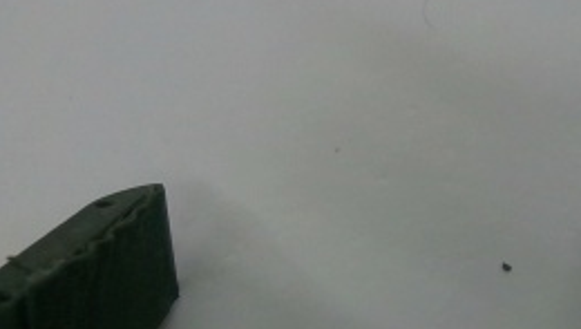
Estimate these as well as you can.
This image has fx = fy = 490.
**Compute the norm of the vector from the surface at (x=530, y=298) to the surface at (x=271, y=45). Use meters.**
0.106 meters.

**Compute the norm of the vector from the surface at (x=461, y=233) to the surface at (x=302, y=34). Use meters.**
0.080 meters.

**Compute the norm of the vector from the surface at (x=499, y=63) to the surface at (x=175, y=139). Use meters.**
0.100 meters.

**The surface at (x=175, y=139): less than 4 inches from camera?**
No.

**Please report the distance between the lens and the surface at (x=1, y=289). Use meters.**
0.066 meters.

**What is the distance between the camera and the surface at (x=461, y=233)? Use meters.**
0.124 meters.

